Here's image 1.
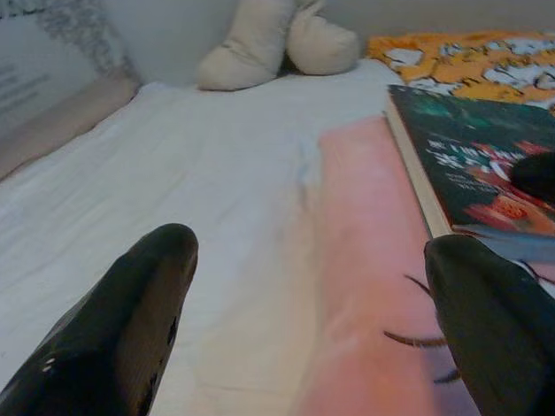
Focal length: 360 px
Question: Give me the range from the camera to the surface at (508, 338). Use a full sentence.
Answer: The photo places the surface at (508, 338) at a depth of 65 mm.

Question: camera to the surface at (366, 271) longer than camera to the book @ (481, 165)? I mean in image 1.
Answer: No.

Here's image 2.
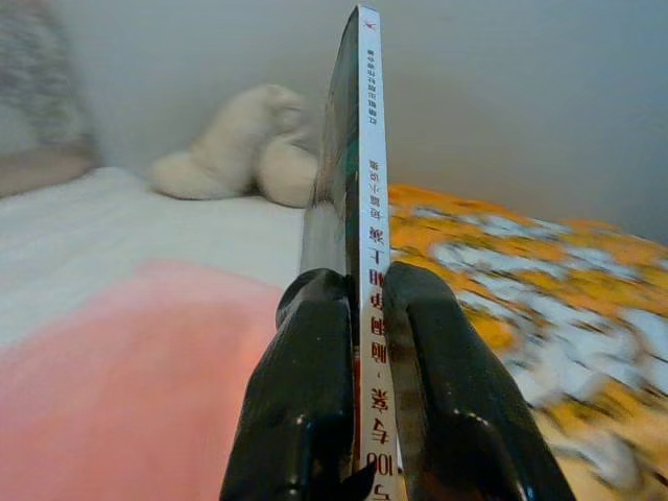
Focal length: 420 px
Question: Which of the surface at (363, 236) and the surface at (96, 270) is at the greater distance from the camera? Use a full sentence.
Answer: Of the surface at (363, 236) and the surface at (96, 270), the one with the larger depth is the surface at (96, 270).

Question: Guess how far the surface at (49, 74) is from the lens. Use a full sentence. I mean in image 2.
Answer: The scene depth at the surface at (49, 74) is 1047 mm.

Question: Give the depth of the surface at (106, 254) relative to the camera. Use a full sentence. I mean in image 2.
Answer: The surface at (106, 254) has a depth from the camera of 673 mm.

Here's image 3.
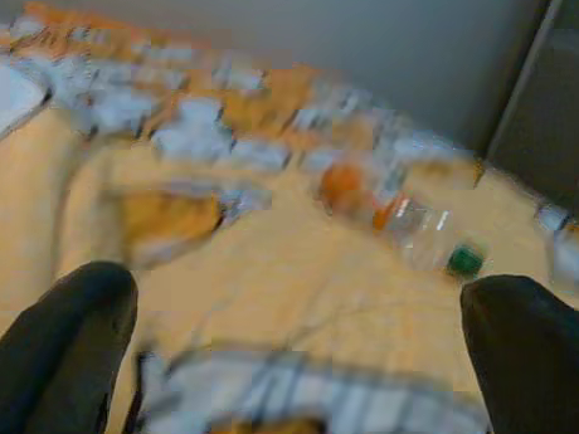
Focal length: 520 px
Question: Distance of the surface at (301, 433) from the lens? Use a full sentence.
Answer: The surface at (301, 433) is at a depth of 305 mm.

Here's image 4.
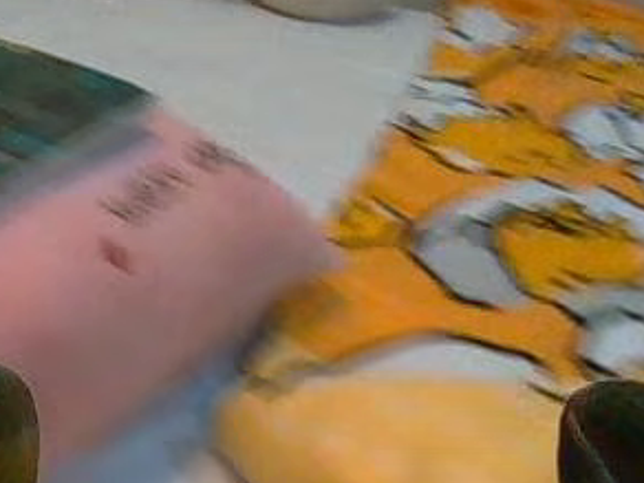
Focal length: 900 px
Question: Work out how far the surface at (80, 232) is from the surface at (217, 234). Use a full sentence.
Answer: The Euclidean distance from the surface at (80, 232) to the surface at (217, 234) measures 73 mm.

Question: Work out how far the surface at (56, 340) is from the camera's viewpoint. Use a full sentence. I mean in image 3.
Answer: Relative to the camera, the surface at (56, 340) sits at a depth of 68 mm.

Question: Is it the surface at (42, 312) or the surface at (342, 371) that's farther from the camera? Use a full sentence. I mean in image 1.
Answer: Out of the surface at (42, 312) and the surface at (342, 371), the one further from the camera is the surface at (42, 312).

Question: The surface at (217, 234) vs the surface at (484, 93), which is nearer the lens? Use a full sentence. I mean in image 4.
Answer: Between the surface at (217, 234) and the surface at (484, 93), the lens is nearest to the surface at (217, 234).

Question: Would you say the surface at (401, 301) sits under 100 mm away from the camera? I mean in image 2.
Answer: Yes.

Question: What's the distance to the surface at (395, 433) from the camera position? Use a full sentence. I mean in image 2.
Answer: The camera's distance to the surface at (395, 433) comes out to 76 mm.

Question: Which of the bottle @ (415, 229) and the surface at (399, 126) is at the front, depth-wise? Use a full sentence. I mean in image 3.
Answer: Between the surface at (399, 126) and the bottle @ (415, 229), the nearer to the camera turns out to be the bottle @ (415, 229).

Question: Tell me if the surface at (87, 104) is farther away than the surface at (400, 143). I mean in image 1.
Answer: Yes.

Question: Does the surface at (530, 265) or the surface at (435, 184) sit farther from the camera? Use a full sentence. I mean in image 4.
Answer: Between the surface at (435, 184) and the surface at (530, 265), the one that lies farther from the camera is the surface at (435, 184).

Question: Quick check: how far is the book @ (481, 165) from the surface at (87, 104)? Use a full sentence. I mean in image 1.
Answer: The book @ (481, 165) and the surface at (87, 104) sit about 945 mm from each other.

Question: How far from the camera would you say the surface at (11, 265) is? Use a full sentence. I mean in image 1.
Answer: From the lens, the surface at (11, 265) is about 418 mm away.

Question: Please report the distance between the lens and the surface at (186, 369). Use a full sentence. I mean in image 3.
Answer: The camera's distance to the surface at (186, 369) comes out to 295 mm.

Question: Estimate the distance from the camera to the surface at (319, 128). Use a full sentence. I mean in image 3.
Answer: The camera sees the surface at (319, 128) at a depth of 827 mm.

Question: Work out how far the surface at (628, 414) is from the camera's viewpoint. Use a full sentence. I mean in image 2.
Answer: The distance between the lens and the surface at (628, 414) is 389 mm.

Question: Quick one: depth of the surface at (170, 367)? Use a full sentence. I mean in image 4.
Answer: The distance from the camera to the surface at (170, 367) is 329 mm.

